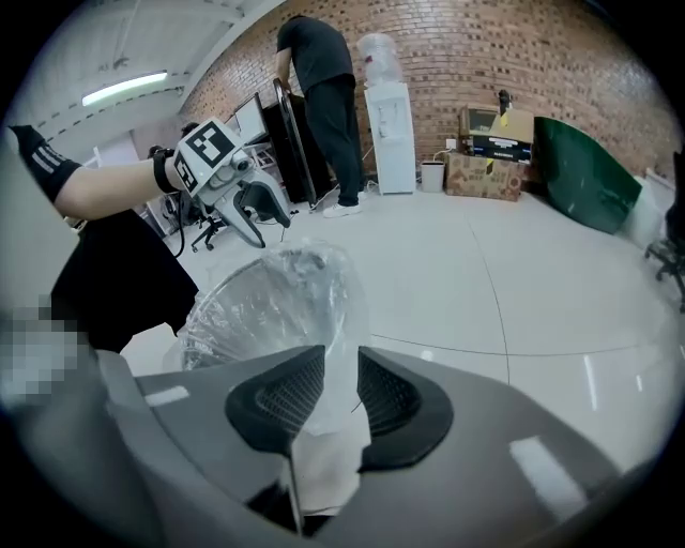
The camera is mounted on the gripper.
the spot at (364, 142) distance from viewpoint ... 137.9 centimeters
lens-to-spot at (395, 180) distance ... 118.0 centimeters
lens-to-spot at (461, 149) distance ... 106.0 centimeters
